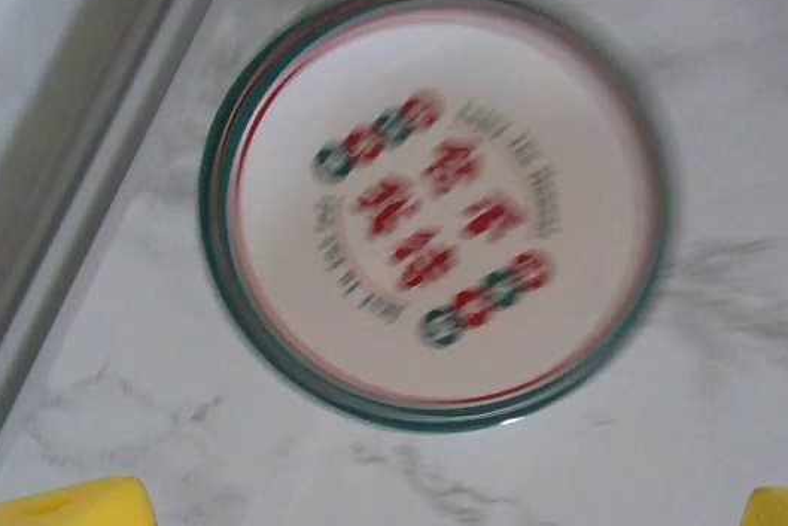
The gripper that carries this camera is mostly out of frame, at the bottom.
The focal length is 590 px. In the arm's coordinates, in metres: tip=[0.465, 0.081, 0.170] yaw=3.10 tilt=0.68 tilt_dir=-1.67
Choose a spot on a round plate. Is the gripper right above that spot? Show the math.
Round plate: at (435, 200)
Going straight down, the gripper lands at: (432, 462)
Offset right in the picture ≈ -0.001 m
Offset up in the picture ≈ 0.111 m
Picture right, in the arm's axes = (cos(yaw), sin(yaw)) = (cos(3.10), sin(3.10)) = (-0.999, 0.042)
Picture up, in the arm's axes = (-sin(yaw), cos(yaw)) = (-0.042, -0.999)
Move = offset right × picture right + offset up × picture up = -0.001 × (-0.999, 0.042) + 0.111 × (-0.042, -0.999) = (-0.004, -0.111) m
New position = tip + move = (0.465, 0.081) + (-0.004, -0.111) = (0.461, -0.030) m
Distance to move = √((-0.004)² + (-0.111)²) = 0.111 m
Lined up (within 0.02 m)? 0.111 ≥ 0.02, so no
